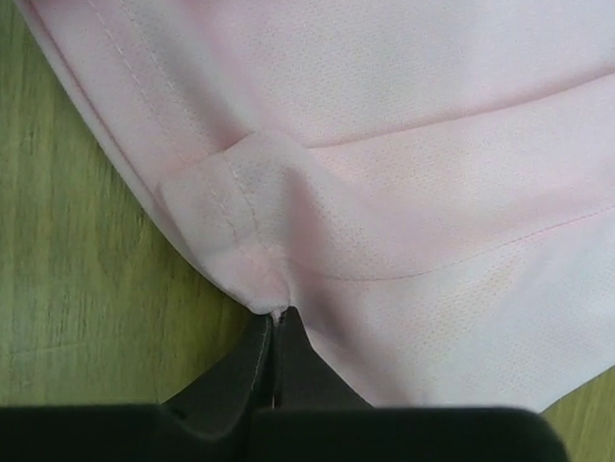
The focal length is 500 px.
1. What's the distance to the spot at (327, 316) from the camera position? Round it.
That's 0.15 m.
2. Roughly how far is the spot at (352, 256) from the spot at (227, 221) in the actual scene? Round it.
It's about 0.04 m.
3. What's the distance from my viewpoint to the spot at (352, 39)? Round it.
0.14 m, roughly.
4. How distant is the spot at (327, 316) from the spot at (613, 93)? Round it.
It's about 0.11 m.
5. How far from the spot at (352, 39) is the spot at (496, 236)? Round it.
The distance is about 0.07 m.
